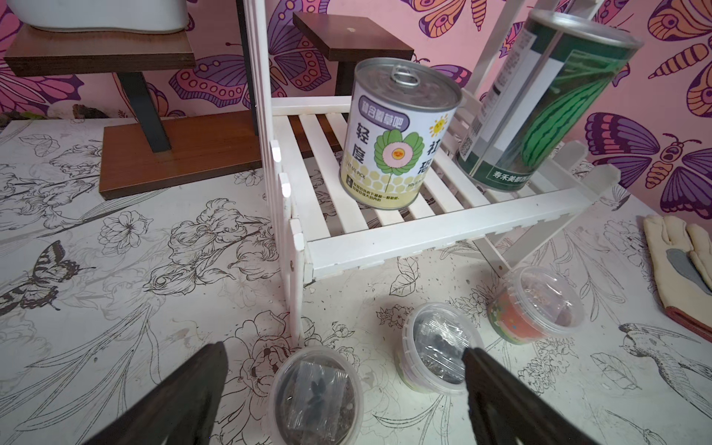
Operator: from the fingertips, is the tall green watermelon-printed metal can near [569, 53] under 100 mm away
Robot: No.
